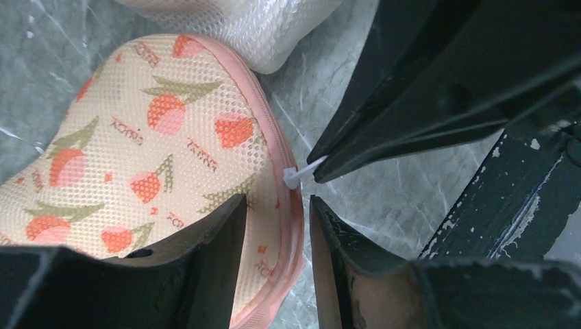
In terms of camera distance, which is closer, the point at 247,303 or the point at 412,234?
the point at 247,303

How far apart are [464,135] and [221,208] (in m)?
0.104

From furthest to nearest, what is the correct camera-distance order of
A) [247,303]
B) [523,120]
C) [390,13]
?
[247,303] > [523,120] > [390,13]

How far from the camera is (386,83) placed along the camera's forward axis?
0.309 ft

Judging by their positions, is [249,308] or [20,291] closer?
[20,291]

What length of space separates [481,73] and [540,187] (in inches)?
11.73

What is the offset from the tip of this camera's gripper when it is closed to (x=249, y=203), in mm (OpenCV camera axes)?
(-15, 1, 2)

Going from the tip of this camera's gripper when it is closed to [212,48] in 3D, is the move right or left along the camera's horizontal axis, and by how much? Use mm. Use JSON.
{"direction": "left", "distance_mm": 34}

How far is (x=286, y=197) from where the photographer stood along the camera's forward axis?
0.476ft

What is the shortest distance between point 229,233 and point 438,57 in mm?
86

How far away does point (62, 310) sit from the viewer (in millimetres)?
33

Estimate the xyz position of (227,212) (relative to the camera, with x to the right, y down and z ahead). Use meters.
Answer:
(-0.024, 0.018, 0.112)

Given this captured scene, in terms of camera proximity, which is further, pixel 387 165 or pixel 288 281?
pixel 387 165

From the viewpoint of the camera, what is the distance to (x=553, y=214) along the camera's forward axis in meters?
0.288

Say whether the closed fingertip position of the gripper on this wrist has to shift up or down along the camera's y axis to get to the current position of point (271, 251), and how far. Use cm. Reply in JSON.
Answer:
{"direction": "down", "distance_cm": 2.6}

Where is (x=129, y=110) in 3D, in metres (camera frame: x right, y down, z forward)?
(-0.092, -0.032, 0.168)

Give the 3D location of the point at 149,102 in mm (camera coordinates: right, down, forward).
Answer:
(-78, -35, 163)

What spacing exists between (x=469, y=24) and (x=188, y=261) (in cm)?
8.2

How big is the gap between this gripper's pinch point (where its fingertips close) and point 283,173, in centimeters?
1.6

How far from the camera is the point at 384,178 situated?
263 mm

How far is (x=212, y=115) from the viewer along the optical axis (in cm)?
15.1

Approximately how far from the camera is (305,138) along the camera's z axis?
24.7 cm

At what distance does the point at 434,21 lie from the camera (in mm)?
73

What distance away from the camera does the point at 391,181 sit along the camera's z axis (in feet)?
0.866

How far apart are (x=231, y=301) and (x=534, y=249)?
12.56 inches

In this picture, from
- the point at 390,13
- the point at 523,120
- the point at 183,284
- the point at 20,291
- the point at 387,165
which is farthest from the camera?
the point at 387,165

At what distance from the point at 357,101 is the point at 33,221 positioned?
0.212m
